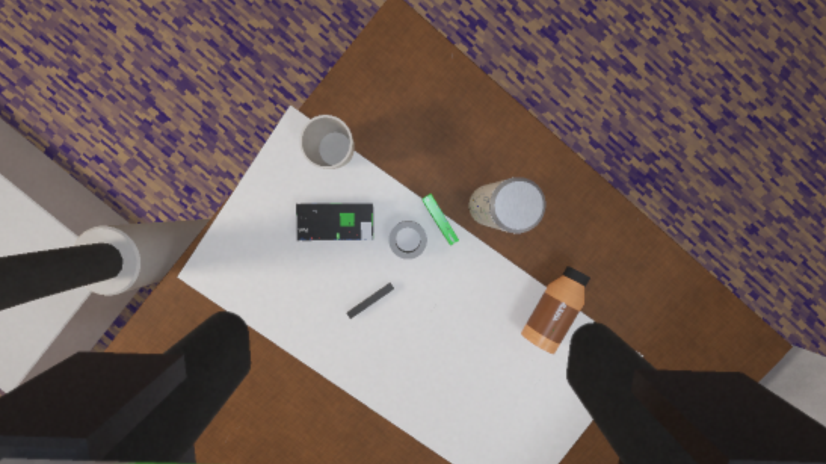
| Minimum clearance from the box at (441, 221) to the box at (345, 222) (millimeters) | 63 mm |
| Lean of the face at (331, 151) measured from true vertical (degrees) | 89° |
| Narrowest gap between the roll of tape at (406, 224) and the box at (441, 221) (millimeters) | 17 mm |
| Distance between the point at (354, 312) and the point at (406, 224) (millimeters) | 136 mm |
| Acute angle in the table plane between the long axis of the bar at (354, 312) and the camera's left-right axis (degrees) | 35° |
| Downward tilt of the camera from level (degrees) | 86° |
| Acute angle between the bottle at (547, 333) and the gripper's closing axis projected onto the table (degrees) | 63° |
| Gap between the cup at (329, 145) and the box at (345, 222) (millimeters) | 43 mm |
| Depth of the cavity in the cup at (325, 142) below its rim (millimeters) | 52 mm |
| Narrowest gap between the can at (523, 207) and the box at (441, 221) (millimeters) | 32 mm |
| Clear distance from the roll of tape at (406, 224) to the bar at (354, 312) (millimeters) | 38 mm |
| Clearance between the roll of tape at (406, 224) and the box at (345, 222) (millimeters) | 21 mm |
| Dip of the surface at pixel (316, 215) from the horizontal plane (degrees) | 0° |
